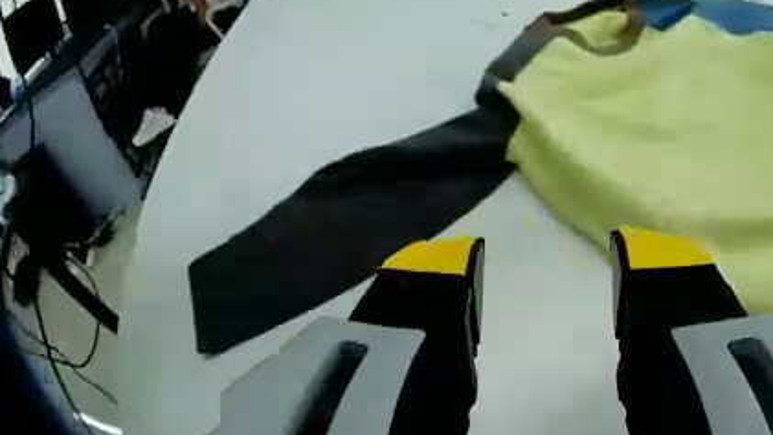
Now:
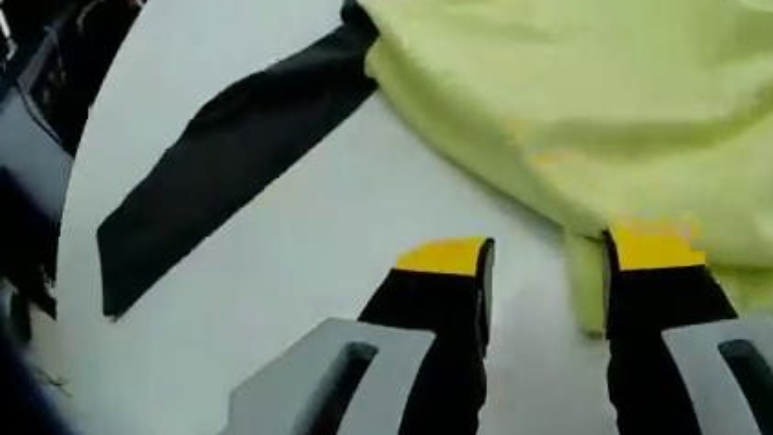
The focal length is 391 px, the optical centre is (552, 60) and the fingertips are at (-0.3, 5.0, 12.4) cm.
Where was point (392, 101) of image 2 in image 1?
[535, 187]
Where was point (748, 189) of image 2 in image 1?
out of view
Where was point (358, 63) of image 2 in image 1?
[500, 148]
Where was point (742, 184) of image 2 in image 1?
out of view
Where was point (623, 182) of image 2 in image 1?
[736, 266]
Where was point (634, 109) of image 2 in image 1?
[747, 206]
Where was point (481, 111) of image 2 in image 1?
[632, 207]
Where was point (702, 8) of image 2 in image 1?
out of view
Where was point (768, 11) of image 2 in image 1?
out of view
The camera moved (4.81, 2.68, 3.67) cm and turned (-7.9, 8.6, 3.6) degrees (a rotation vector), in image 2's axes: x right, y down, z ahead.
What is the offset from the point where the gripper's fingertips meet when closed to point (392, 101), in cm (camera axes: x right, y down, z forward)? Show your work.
Match in image 1: (535, 187)
Lens distortion: too large to triangulate
Estimated depth ≈ 21.1 cm
Right of the camera ≈ -9.2 cm
Down from the camera ≈ 2.4 cm
Offset = (right, down, depth) - fingertips = (-9.2, 2.4, 21.1) - (-0.3, 5.0, 12.4) = (-8.9, -2.6, 8.7) cm
Between the fingers? no
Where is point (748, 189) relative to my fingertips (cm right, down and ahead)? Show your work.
Match in image 1: out of view, so can't triangulate
Estimated depth ≈ 14.7 cm
Right of the camera ≈ 8.5 cm
Down from the camera ≈ 5.6 cm
Offset = (right, down, depth) - fingertips = (8.5, 5.6, 14.7) - (-0.3, 5.0, 12.4) = (8.8, 0.6, 2.3) cm
Between the fingers? no
